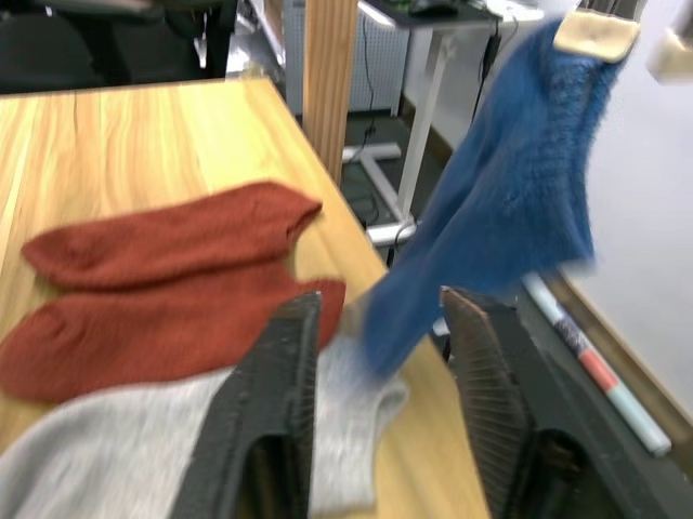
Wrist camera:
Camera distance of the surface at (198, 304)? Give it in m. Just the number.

0.26

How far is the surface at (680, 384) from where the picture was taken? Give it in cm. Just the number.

90

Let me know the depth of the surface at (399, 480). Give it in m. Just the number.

0.20

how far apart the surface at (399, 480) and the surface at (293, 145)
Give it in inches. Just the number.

13

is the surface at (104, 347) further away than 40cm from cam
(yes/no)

no

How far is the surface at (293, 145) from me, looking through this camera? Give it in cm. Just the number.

44

